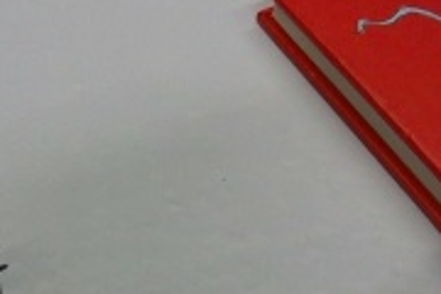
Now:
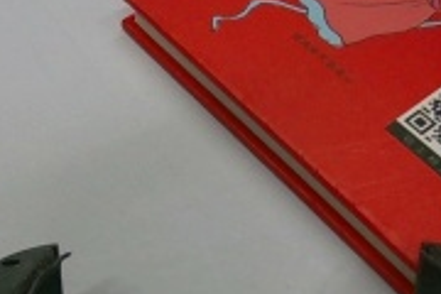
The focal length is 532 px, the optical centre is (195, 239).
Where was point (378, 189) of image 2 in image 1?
moved
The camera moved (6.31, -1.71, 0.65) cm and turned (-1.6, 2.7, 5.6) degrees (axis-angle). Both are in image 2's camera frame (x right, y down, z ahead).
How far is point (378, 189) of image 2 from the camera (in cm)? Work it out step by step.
Match in image 1: it moved, so can't triangulate
Estimated depth ≈ 9.4 cm
